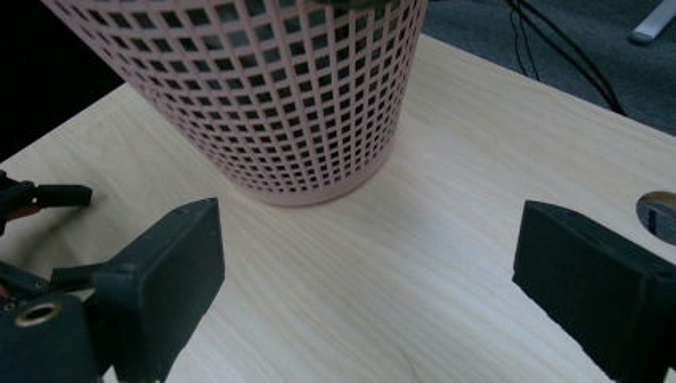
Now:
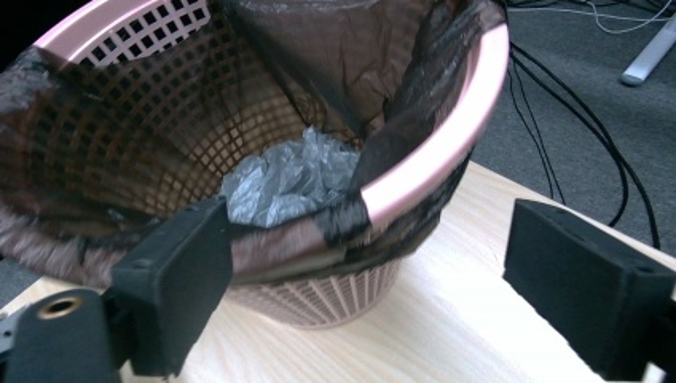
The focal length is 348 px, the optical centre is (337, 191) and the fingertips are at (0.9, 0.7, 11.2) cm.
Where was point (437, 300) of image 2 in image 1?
[430, 182]
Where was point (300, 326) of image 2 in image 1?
[279, 202]
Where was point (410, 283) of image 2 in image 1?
[400, 165]
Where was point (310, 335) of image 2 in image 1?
[288, 214]
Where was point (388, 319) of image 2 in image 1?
[377, 200]
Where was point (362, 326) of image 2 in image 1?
[348, 206]
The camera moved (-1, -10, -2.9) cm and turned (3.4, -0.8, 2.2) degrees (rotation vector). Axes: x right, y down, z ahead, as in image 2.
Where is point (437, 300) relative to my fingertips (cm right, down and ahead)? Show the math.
In image 1: (430, 182)
Lens distortion: small
Without the rotation = (430, 182) rotated by (-3.4, 0.8, -2.2) degrees = (435, 199)
Disparity in y = 199 - 300 = -101 px
Pixels from centre = 199 - 191 = 8 px
Depth = (focal length × move down - pixels from centre × move ahead) / disparity = (348 × (-10) - 8 × (-2.9)) / (-101) = (-3480 - (-23.2)) / (-101) = -3456.8 / (-101) = 34.2 cm
Right of the camera ≈ 9.9 cm
Down from the camera ≈ 10.9 cm
From the fingertips = (right, down, depth) - fingertips = (9.9, 10.9, 34.2) - (0.9, 0.7, 11.2) = (9.0, 10.2, 23.0) cm
Between the fingers? no
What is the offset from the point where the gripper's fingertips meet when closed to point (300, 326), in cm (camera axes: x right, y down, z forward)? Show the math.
In image 1: (279, 202)
Lens distortion: small
Without the rotation = (279, 202) rotated by (-3.4, 0.8, -2.2) degrees = (285, 225)
Disparity in y = 225 - 326 = -101 px
Pixels from centre = 225 - 191 = 34 px
Depth = (focal length × move down - pixels from centre × move ahead) / disparity = (348 × (-10) - 34 × (-2.9)) / (-101) = (-3480 - (-98.6)) / (-101) = -3381.4 / (-101) = 33.5 cm
Right of the camera = (x - centre x) × depth / focal length = (300 - 337) × 33.5 / 348 = -3.6 cm
Down from the camera = (y - centre y) × depth / focal length = (326 - 191) × 33.5 / 348 = 13.0 cm
From the fingertips = (right, down, depth) - fingertips = (-3.6, 13.0, 33.5) - (0.9, 0.7, 11.2) = (-4.5, 12.3, 22.3) cm
Between the fingers? no
